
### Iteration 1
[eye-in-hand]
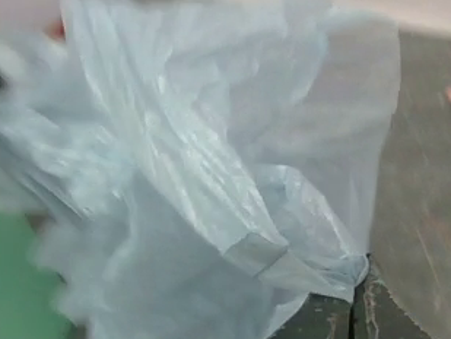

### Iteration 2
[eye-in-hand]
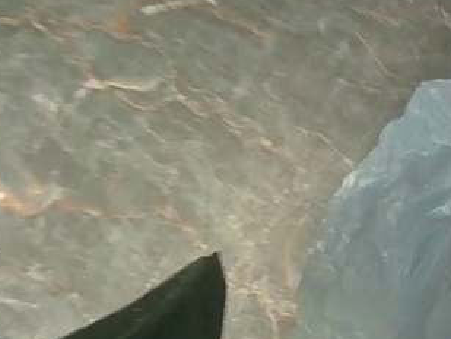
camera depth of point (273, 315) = 244 millimetres
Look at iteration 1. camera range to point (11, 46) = 288 millimetres
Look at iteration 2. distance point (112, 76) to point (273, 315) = 123 millimetres
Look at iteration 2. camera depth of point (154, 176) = 273 millimetres
